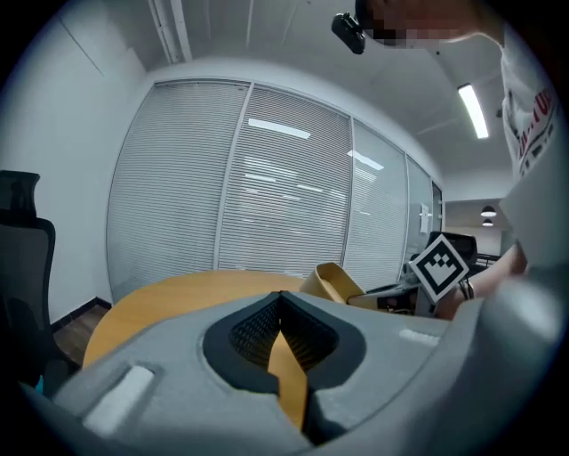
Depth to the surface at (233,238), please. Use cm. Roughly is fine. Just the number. 94
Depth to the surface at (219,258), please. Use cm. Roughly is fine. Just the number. 92
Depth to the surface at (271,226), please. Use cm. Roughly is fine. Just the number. 102
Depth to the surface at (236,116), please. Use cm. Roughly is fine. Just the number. 91
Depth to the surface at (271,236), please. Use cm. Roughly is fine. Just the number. 102
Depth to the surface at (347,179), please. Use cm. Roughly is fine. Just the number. 119
